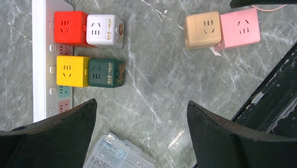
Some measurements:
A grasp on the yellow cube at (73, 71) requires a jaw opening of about 0.06m.
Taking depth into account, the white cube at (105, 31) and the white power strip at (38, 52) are 0.13m apart.
